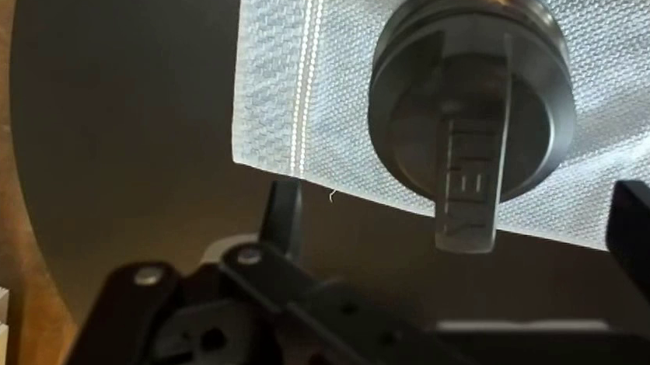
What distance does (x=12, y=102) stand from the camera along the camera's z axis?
21.76 inches

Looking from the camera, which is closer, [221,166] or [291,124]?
[291,124]

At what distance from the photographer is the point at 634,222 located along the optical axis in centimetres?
14.6

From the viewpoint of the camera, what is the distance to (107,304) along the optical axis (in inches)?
4.14

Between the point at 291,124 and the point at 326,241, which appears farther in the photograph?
the point at 326,241

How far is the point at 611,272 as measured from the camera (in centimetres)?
49.1

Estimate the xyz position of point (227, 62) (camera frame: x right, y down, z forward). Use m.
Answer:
(-0.082, -0.101, 0.478)

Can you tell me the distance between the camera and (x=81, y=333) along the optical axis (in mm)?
98

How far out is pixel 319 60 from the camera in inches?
17.93

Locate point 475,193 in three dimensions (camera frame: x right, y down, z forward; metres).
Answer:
(0.046, 0.003, 0.174)

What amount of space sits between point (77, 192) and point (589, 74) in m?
0.488

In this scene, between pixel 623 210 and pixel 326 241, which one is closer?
pixel 623 210

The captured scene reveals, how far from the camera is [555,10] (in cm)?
40.0

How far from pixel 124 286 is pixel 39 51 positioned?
48.4 cm

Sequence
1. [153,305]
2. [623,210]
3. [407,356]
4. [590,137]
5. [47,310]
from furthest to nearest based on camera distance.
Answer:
1. [47,310]
2. [590,137]
3. [623,210]
4. [153,305]
5. [407,356]

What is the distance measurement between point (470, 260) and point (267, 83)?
241 mm

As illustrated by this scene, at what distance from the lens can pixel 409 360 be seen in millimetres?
82

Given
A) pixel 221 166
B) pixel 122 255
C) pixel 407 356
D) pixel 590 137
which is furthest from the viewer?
pixel 122 255

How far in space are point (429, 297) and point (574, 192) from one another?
16.7 centimetres

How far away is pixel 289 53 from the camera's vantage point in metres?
0.458

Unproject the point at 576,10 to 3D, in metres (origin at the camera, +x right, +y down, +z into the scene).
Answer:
(0.181, -0.124, 0.397)

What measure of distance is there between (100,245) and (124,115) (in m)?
0.162

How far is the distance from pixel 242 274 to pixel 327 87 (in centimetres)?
36.4
